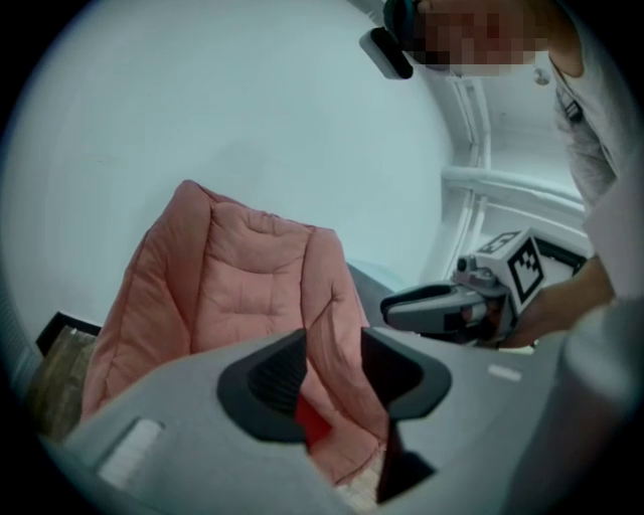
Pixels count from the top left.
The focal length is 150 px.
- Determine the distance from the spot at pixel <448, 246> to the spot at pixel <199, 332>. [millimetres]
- About 2346 millimetres apart.
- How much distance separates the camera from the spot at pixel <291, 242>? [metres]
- The depth is 0.536 metres.
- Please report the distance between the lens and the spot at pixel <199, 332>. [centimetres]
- That's 30.1 centimetres.
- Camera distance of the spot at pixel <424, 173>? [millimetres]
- I'd say 1167 millimetres.
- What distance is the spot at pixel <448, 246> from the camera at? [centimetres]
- The depth is 165.9 centimetres.
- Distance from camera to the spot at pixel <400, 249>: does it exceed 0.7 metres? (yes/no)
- yes
